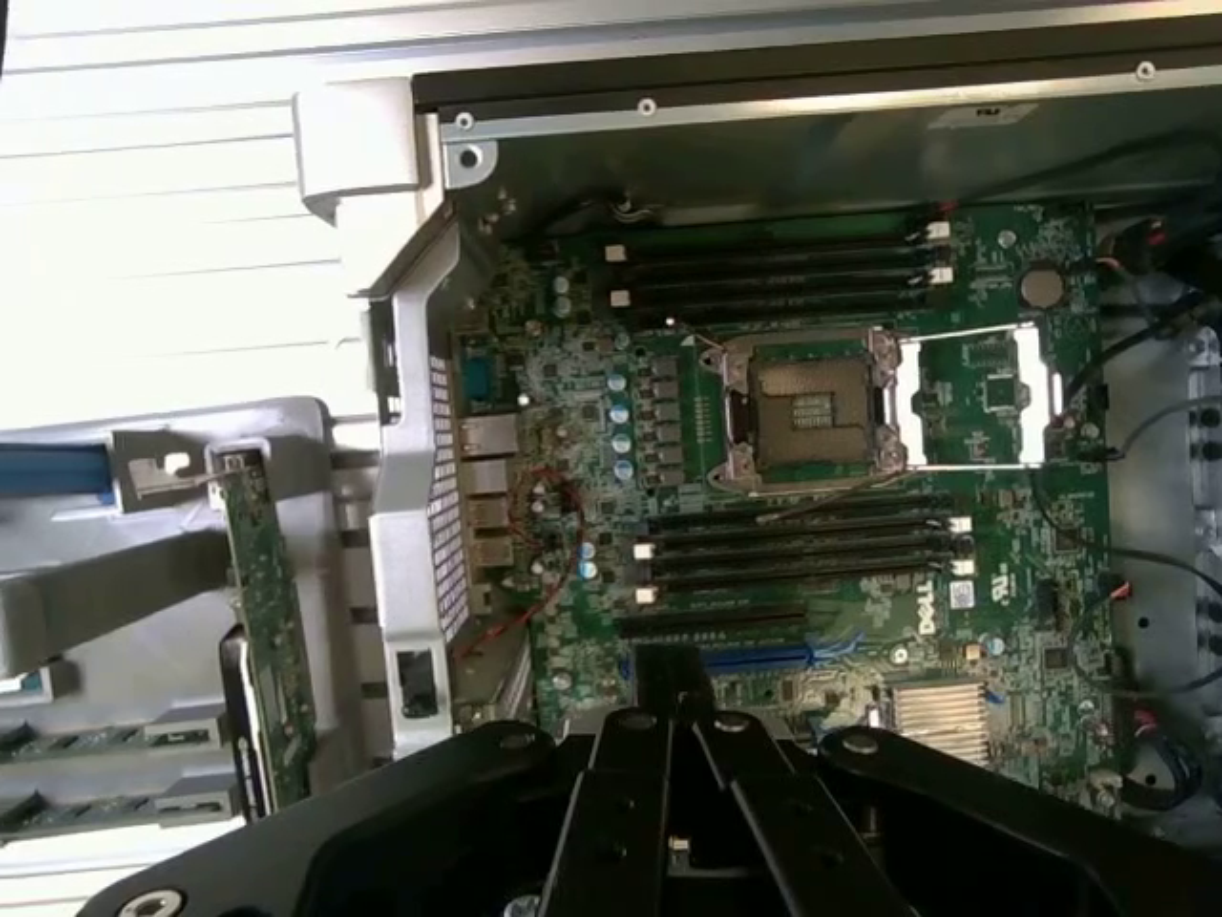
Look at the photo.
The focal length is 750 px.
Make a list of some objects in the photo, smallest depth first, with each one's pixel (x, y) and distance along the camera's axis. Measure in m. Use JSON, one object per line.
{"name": "black cable", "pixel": [1179, 138], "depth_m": 0.273}
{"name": "black cable", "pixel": [615, 205], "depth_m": 0.314}
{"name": "green circuit board", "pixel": [266, 598], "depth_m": 0.319}
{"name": "black cable", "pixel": [1194, 304], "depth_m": 0.322}
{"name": "black cable", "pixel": [1140, 306], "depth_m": 0.348}
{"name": "green circuit board", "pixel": [606, 346], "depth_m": 0.353}
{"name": "silver heat sink", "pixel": [949, 719], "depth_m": 0.357}
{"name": "green circuit board", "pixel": [134, 740], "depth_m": 0.361}
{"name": "black cable", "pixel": [1186, 772], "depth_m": 0.366}
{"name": "green circuit board", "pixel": [33, 816], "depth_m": 0.371}

